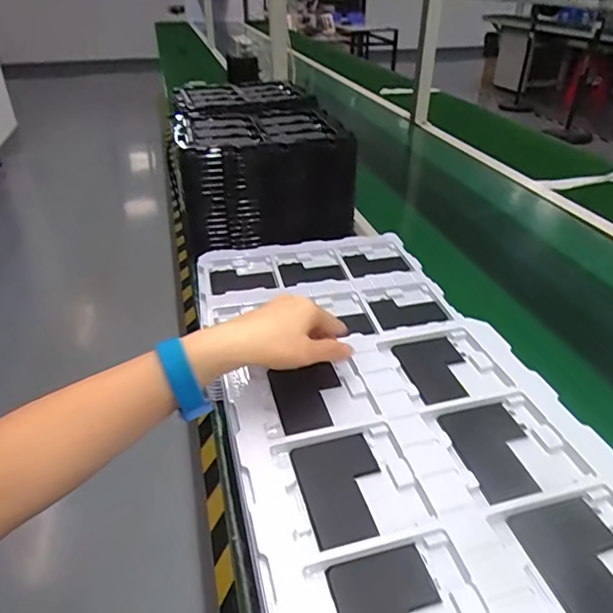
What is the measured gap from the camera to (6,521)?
1.067ft

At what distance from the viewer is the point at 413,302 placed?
2.186ft

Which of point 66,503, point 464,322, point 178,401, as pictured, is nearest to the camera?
point 178,401

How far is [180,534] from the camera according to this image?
1085 mm

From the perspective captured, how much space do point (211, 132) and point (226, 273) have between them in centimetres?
27.2

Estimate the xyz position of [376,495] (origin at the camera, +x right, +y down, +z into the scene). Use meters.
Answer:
(0.051, 0.138, 0.363)

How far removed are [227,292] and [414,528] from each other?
1.405 ft

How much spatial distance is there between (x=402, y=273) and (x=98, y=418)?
1.590 feet

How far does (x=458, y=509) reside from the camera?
1.136ft

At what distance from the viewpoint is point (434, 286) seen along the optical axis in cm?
67.9

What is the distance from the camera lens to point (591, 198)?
1101 millimetres

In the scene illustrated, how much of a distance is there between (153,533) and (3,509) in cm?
83.8

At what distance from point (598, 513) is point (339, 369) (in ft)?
0.76

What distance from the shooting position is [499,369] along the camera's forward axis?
0.47 m

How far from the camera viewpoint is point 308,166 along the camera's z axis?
812 mm

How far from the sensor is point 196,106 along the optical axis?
3.415ft

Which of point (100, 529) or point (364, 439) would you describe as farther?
point (100, 529)

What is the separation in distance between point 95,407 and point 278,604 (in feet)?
0.57

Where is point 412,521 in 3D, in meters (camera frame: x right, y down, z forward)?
(0.073, 0.148, 0.342)

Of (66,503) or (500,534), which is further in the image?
(66,503)

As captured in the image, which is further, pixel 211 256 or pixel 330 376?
pixel 211 256

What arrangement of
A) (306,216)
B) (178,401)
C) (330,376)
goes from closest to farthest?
1. (178,401)
2. (330,376)
3. (306,216)

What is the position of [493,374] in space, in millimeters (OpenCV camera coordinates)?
(178, 65, 475)
